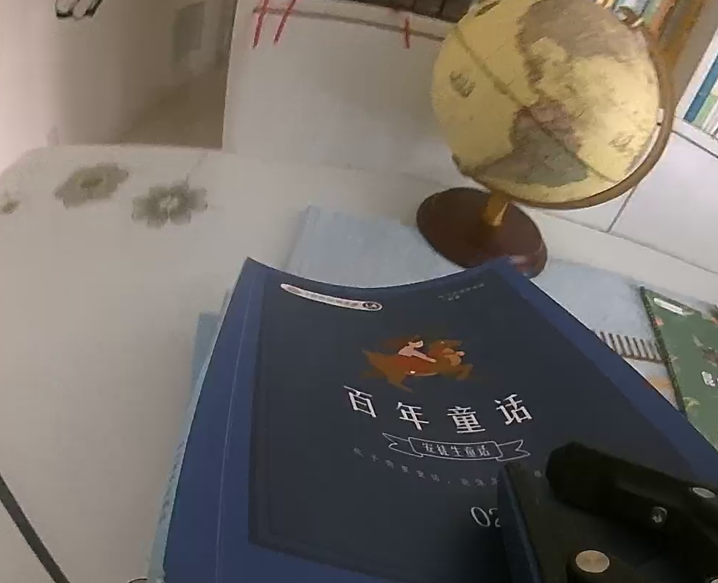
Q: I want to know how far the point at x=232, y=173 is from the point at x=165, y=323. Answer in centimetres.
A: 21.5 centimetres.
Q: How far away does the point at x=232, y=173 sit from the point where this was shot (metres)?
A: 0.454 metres.
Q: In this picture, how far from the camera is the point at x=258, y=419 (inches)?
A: 4.3 inches.
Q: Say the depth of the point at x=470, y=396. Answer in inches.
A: 6.2 inches.
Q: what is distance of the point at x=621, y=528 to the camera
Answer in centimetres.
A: 8.7 centimetres.
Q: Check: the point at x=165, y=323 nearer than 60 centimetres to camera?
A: Yep.
